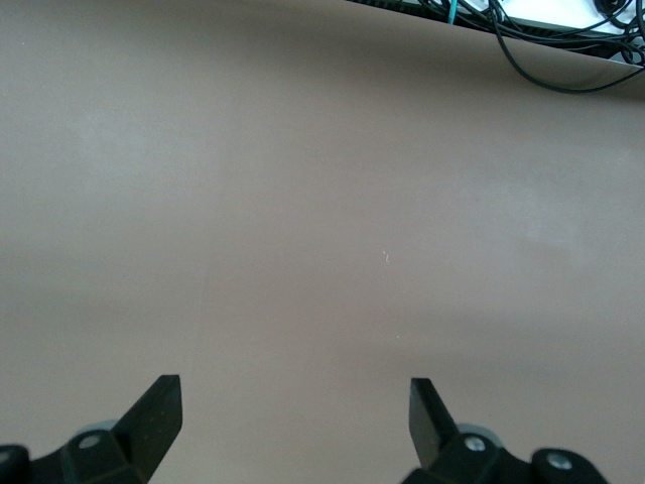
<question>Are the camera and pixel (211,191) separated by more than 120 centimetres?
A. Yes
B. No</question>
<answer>B. No</answer>
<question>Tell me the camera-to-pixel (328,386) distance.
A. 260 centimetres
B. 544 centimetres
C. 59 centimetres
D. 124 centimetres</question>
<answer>C. 59 centimetres</answer>
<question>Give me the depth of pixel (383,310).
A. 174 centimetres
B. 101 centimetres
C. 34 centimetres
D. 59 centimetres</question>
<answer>D. 59 centimetres</answer>
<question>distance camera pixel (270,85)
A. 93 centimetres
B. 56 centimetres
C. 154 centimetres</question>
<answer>B. 56 centimetres</answer>
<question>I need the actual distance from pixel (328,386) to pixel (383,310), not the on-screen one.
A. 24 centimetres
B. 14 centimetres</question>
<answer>B. 14 centimetres</answer>
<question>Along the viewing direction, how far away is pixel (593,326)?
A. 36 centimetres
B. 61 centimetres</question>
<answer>B. 61 centimetres</answer>
